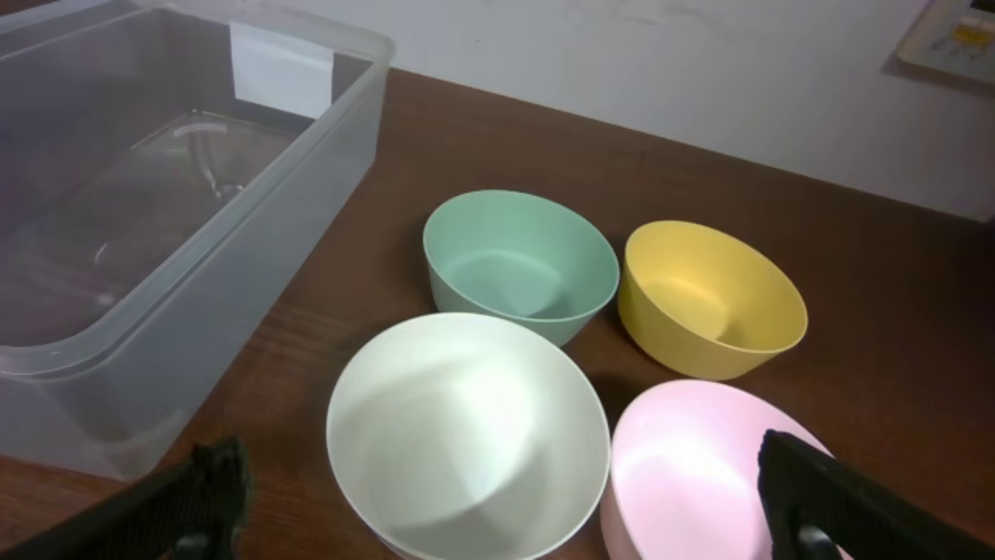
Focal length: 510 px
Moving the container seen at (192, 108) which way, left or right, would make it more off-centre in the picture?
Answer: Left.
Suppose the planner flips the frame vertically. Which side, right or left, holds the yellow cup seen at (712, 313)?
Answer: Right.
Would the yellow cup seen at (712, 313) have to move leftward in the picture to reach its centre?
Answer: Yes.
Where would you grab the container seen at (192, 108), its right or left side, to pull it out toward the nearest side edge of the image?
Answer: Left.
